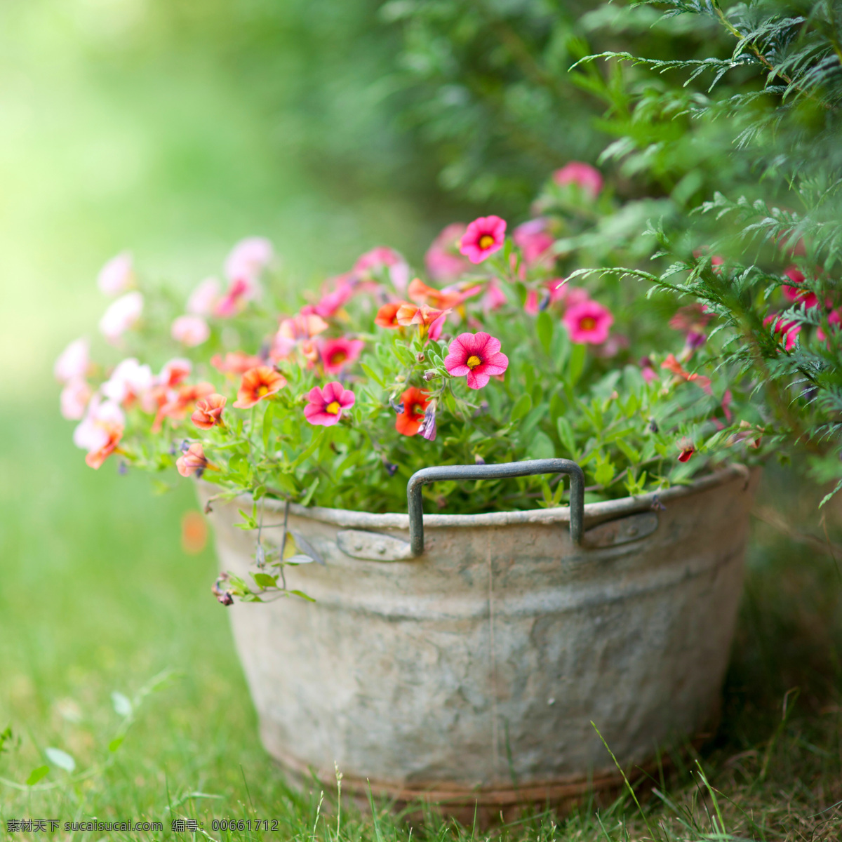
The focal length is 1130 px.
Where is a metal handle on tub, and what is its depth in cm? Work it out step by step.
Location: (496, 474)
Endpoints: (407, 496), (584, 483)
Size in the image = √((584 − 407)² + (496 − 483)²) = 177 px
Real size ≈ 11.3 cm
Distance from the camera = focal length × real size / size in the image = 1130 × 11.3 / 177 = 72.1 cm
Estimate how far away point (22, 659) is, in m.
1.095
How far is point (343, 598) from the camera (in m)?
0.794
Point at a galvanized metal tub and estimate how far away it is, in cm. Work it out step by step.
Location: (494, 643)
Endpoints: (245, 676), (734, 609)
Size in the image = √((734 − 245)² + (676 − 609)²) = 494 px
Real size ≈ 35.0 cm
Distance from the camera = focal length × real size / size in the image = 1130 × 35.0 / 494 = 80.1 cm
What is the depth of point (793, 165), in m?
0.737
